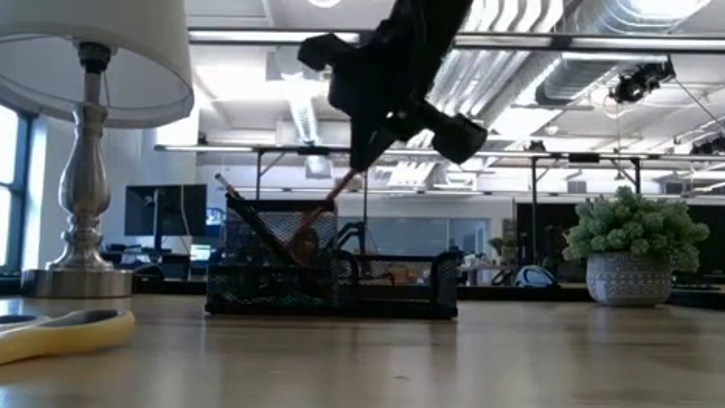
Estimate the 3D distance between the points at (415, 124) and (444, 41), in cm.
7.5
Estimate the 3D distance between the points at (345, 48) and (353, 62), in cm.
7.5
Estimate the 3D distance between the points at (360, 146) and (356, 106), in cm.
9.9
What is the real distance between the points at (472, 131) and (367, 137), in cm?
10.9
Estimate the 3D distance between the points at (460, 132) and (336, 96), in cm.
10.5
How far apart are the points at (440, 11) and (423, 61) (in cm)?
3.7
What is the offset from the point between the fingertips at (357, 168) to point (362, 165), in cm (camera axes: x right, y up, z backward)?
0.4, 0.2, 1.2
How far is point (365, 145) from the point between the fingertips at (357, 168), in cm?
2.6
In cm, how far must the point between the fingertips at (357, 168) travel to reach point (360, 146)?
2.9
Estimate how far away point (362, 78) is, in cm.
38.3
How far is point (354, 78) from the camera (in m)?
0.38
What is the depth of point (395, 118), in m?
0.38
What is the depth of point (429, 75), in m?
0.42
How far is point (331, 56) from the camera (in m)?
0.44
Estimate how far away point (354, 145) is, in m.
0.49
